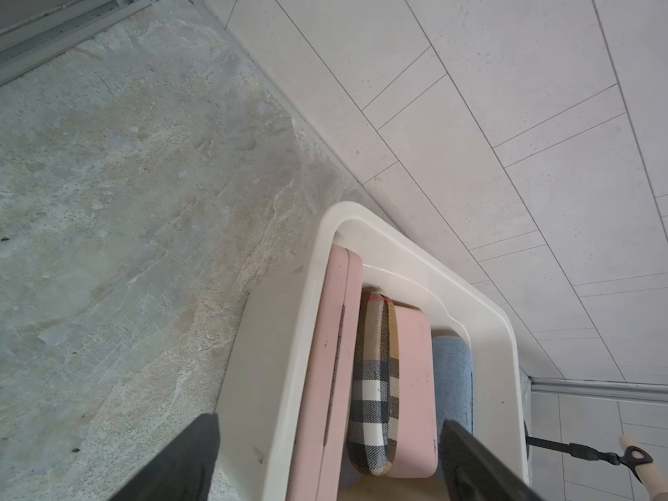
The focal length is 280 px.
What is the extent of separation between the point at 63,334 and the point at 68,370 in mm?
28

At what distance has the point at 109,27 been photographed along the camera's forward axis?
1.018ft

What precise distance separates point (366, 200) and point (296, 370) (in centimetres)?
39.0

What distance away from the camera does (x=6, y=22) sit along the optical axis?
0.27 metres

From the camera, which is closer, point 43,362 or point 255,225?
point 43,362

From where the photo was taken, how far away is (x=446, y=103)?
15.23 inches

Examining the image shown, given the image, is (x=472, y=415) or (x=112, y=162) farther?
(x=472, y=415)

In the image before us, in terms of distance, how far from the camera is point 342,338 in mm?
178

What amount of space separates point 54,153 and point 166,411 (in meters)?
0.24

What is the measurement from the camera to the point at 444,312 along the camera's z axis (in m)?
0.33

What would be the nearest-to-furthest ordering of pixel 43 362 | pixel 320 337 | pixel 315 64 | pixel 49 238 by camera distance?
pixel 320 337
pixel 43 362
pixel 49 238
pixel 315 64

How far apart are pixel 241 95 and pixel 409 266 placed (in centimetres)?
31.4

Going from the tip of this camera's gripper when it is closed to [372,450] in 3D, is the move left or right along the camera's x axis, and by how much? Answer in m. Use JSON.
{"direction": "right", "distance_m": 0.033}

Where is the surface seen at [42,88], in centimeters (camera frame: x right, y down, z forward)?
(-26.2, -13.7, 25.7)

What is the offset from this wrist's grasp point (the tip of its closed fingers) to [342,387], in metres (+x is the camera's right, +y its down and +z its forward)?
(0.005, 0.025, 0.076)

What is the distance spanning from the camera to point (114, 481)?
0.22 m

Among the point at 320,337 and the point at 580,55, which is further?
the point at 580,55

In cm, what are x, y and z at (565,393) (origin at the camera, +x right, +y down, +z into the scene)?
(64.5, 37.2, 76.5)

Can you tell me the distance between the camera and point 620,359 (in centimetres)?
61.9

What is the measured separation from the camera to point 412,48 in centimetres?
35.7

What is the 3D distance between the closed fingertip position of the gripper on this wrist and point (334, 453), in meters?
0.08

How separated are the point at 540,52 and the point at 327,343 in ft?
1.23

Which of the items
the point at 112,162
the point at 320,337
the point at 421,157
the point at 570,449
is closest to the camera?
the point at 320,337

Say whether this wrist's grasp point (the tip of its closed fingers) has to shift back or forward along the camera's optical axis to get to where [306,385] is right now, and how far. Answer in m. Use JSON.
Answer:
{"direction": "forward", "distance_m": 0.066}

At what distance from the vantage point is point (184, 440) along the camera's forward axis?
7.2cm

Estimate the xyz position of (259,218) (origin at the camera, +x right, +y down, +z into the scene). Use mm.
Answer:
(-96, -38, 361)

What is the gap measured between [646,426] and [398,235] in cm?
86.8
